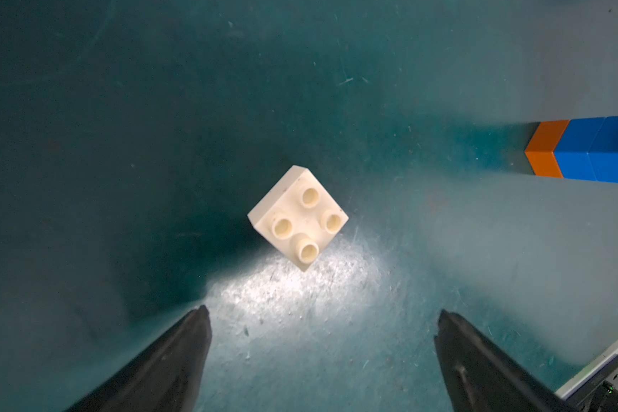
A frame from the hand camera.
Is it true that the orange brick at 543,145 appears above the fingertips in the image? Yes.
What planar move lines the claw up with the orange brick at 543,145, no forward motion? 171 mm to the right and 34 mm up.
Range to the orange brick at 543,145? 188 mm.
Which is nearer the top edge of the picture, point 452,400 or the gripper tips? The gripper tips.
